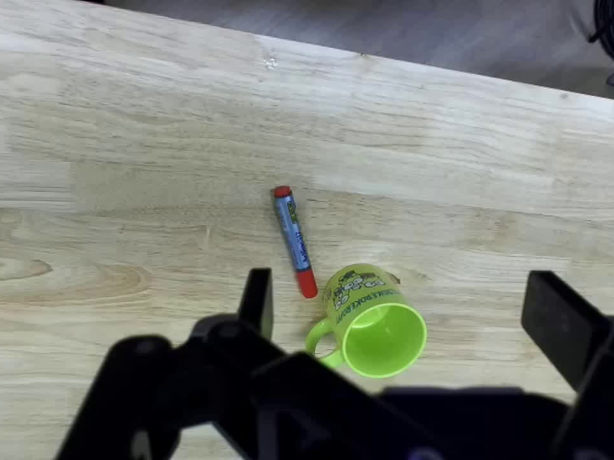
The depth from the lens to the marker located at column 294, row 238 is forty-eight centimetres.
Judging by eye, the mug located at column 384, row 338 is fifty-one centimetres from the camera.
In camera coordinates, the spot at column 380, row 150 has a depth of forty-nine centimetres.
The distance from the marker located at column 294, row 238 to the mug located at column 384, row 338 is fifteen centimetres.
